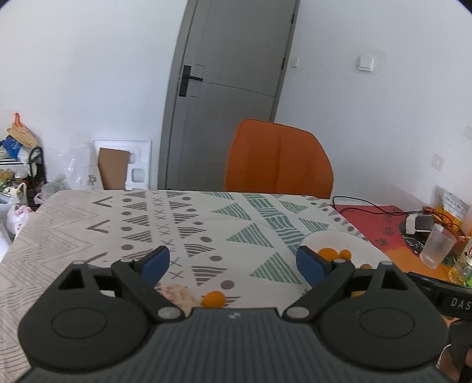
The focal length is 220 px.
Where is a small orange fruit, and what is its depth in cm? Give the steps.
Location: (214, 299)
Endpoints: (201, 299), (226, 299)
Size in the image = 226 - 201 = 25 px
Real size: about 2.8 cm
Distance = focal length * real size / size in the image = 220 * 2.8 / 25 = 24.6 cm
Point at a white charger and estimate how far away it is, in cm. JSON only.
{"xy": [417, 225], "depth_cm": 50.6}
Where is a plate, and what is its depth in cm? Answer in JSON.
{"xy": [362, 250], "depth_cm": 35.5}
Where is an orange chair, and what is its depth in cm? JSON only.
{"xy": [278, 160], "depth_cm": 83.6}
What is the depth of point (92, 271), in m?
0.080
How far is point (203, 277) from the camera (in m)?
0.275
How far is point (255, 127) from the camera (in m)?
0.761
